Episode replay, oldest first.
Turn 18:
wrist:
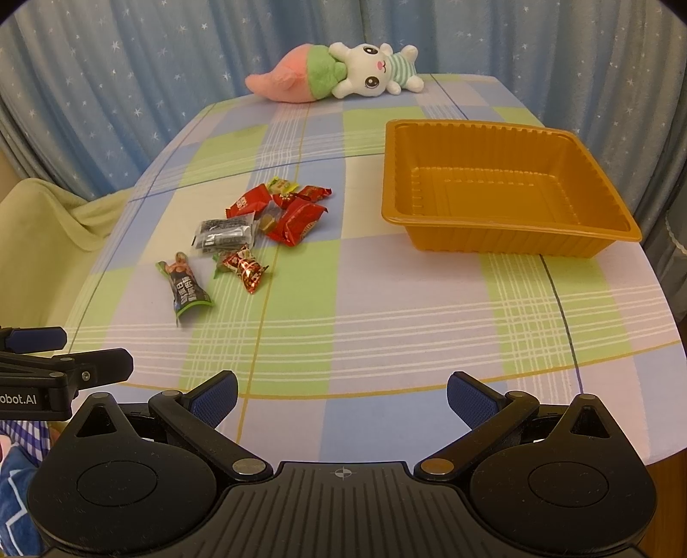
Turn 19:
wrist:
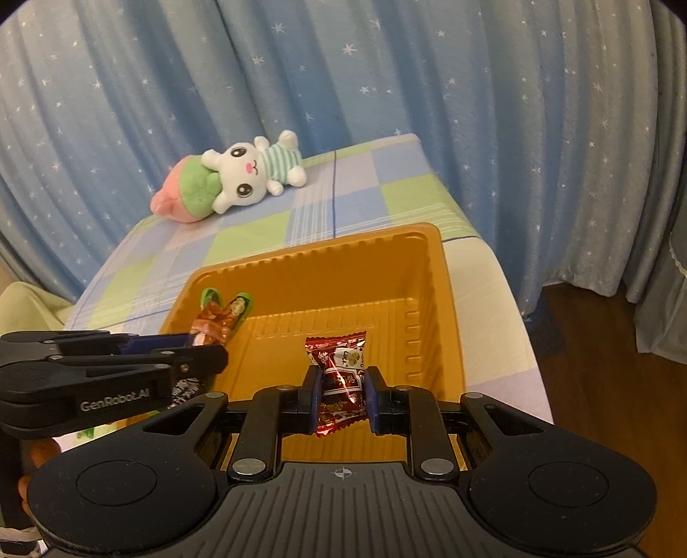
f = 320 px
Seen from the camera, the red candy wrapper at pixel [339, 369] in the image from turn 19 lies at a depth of 140 mm.
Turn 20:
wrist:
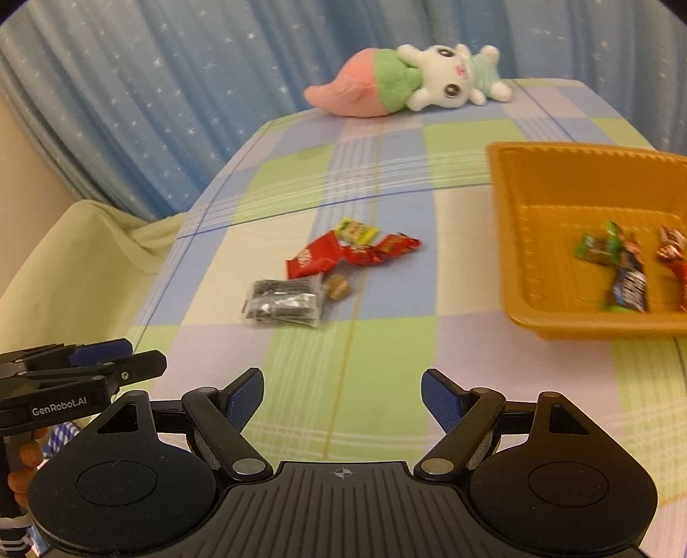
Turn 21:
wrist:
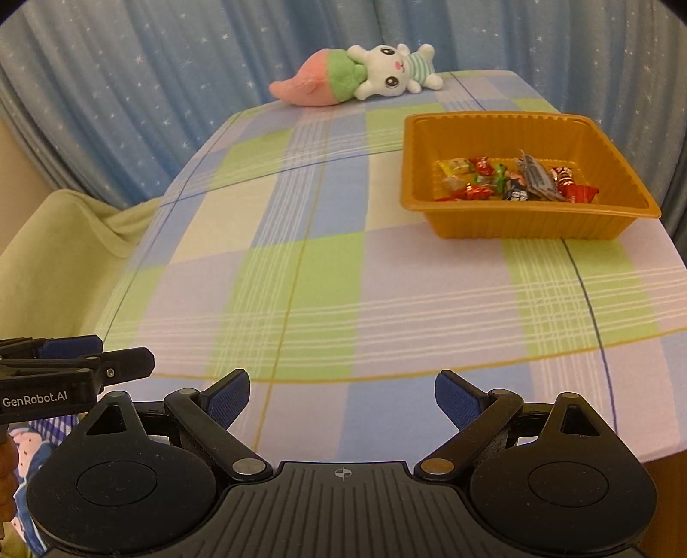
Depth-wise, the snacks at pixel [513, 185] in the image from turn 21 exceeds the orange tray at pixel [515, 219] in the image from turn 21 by 40 mm.
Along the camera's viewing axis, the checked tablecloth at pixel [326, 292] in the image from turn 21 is 322 mm out.
